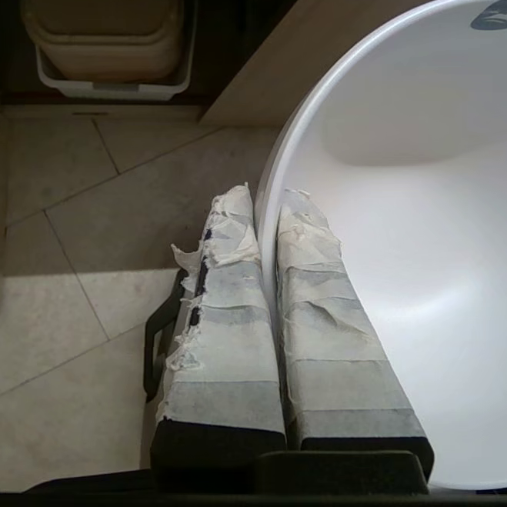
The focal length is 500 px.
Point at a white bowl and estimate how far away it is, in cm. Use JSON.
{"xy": [493, 150], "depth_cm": 16.7}
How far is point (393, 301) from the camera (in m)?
0.186
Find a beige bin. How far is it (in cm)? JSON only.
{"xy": [103, 28], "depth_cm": 73.9}
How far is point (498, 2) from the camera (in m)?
0.116
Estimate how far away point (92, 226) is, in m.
1.120
